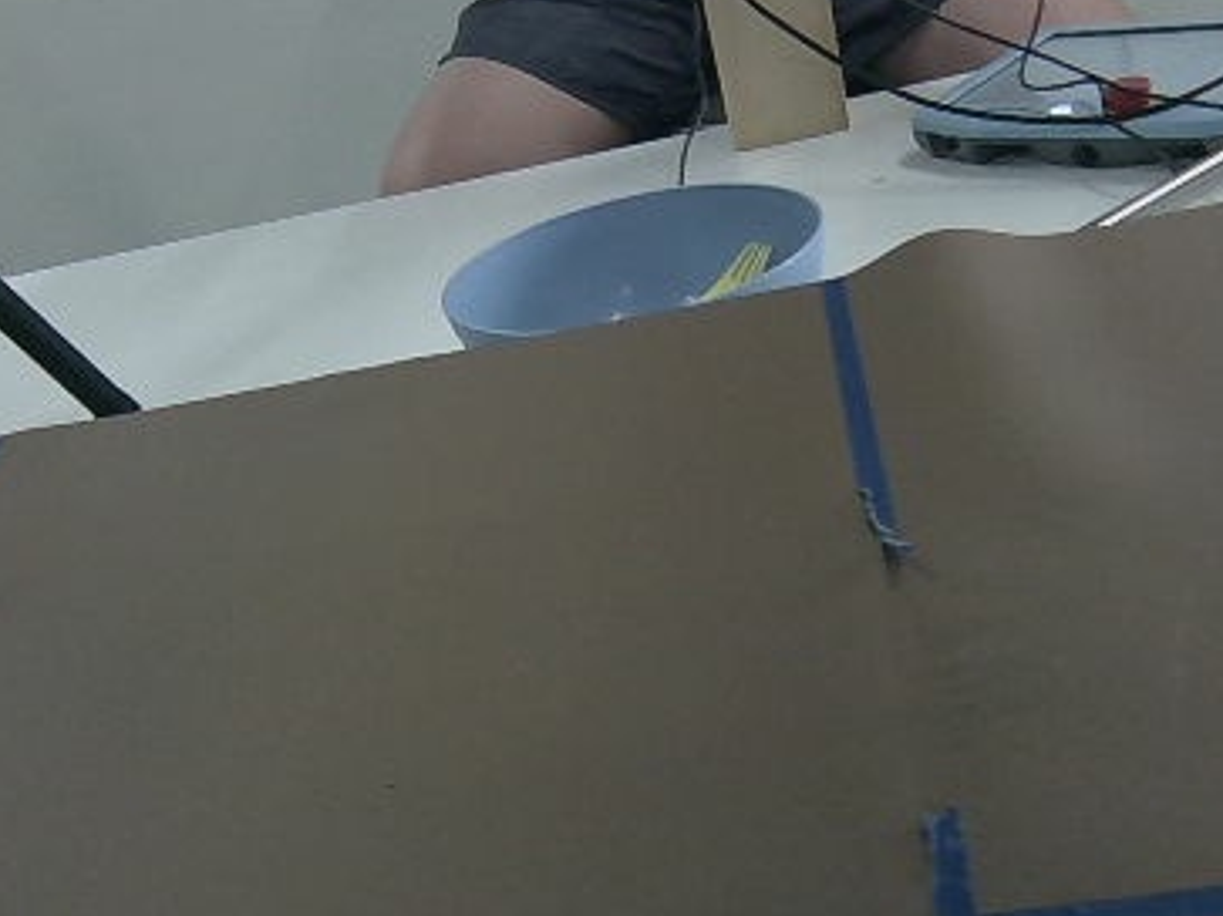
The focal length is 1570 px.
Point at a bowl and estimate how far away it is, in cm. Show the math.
Pixel: (645, 254)
Opposite edges: (447, 294), (820, 218)
Span in pixels = √((820 − 447)² + (294 − 218)²) = 381 px
Actual span ≈ 19.6 cm
Distance = focal length × actual span ÷ span in pixels = 1570 × 19.6 ÷ 381 = 80.8 cm
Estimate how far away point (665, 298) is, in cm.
85.4
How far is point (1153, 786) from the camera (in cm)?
37.3
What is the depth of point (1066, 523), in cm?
48.1
